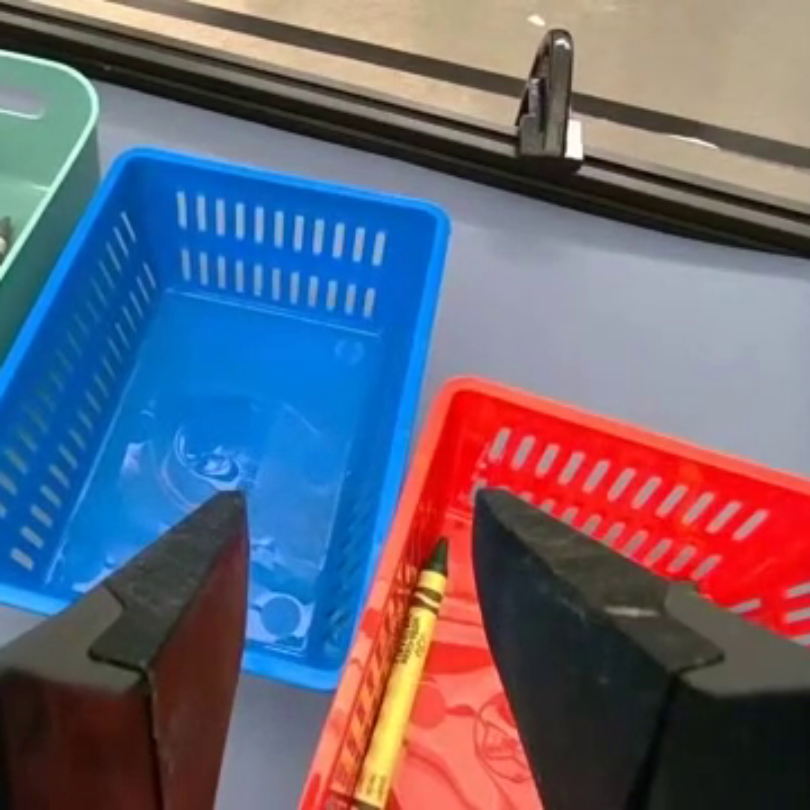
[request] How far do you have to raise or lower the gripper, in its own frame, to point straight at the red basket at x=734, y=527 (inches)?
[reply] down: 1.9 inches
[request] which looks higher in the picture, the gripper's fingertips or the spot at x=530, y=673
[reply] the gripper's fingertips
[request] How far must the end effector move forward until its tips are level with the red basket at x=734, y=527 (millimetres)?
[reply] 82 millimetres
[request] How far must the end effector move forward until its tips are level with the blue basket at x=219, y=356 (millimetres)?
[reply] 162 millimetres
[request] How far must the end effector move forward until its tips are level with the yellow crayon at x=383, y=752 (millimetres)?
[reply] 56 millimetres
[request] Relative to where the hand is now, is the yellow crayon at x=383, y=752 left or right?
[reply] right
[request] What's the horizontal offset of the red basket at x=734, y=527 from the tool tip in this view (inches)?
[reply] right: 4.3 inches
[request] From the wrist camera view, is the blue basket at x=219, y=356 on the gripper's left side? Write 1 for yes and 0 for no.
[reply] 1
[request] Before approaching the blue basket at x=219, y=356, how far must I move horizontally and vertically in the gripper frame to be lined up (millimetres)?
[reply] left: 41 millimetres / down: 23 millimetres
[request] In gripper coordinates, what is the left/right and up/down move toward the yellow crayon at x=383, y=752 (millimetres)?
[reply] right: 12 millimetres / down: 102 millimetres
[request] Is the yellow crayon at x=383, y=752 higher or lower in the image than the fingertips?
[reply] lower
